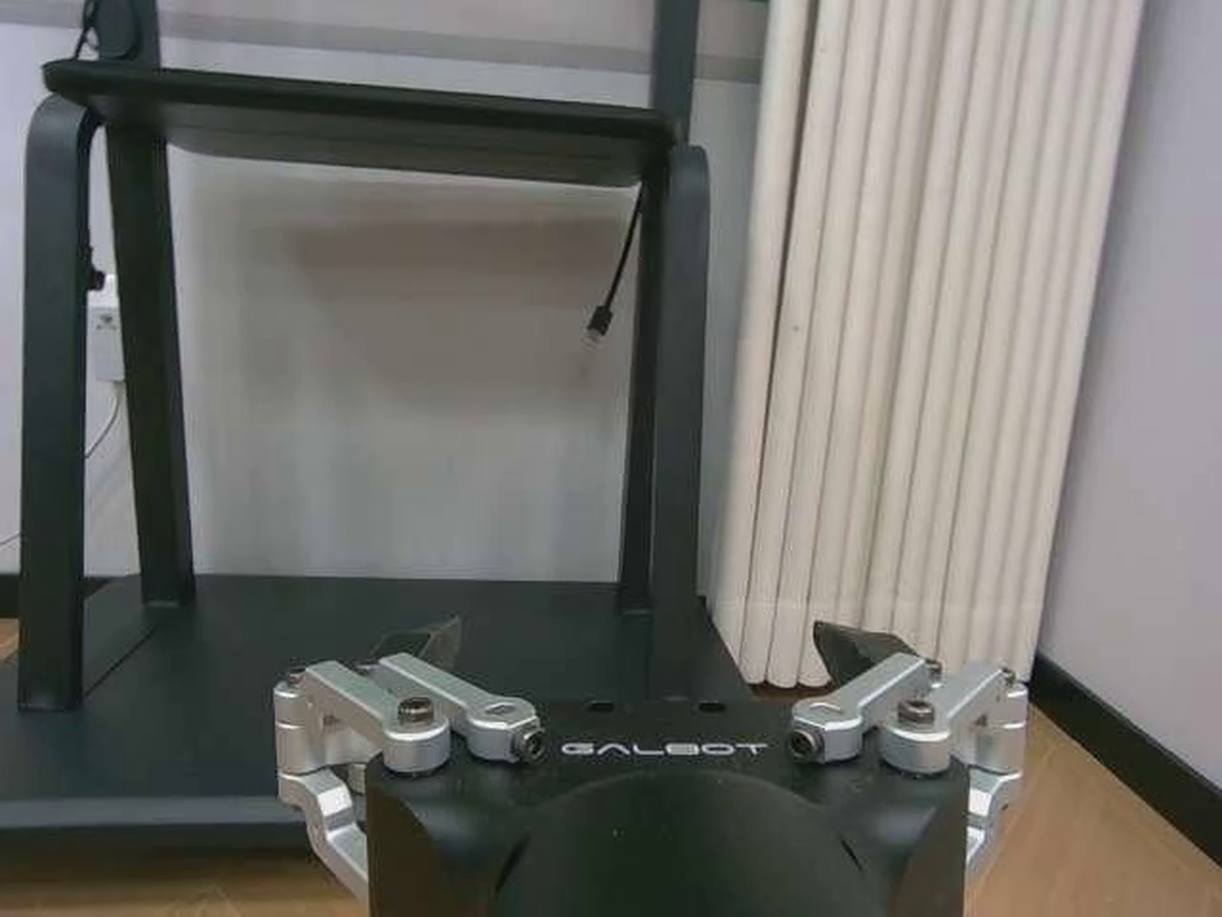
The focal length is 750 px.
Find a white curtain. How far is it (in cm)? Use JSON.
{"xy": [917, 325], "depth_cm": 77.9}
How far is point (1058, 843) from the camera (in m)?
0.667
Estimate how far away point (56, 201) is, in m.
0.596
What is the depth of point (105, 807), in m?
0.522
